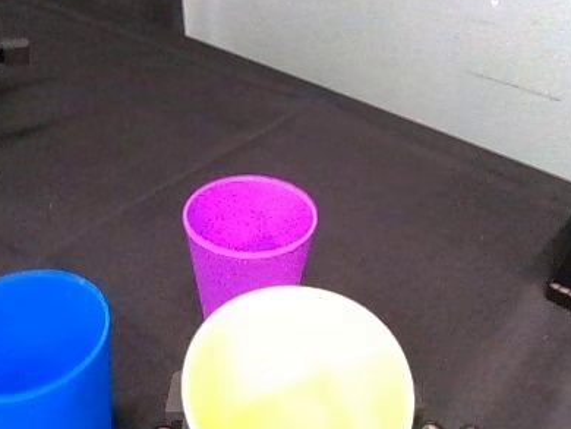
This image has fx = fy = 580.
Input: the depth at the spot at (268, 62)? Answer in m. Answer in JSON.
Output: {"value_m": 1.001}
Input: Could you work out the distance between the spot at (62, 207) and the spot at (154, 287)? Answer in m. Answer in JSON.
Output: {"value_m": 0.111}
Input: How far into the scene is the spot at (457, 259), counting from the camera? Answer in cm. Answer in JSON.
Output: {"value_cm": 38.7}
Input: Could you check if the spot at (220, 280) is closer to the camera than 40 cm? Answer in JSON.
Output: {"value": true}
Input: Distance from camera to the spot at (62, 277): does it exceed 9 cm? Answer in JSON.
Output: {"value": true}
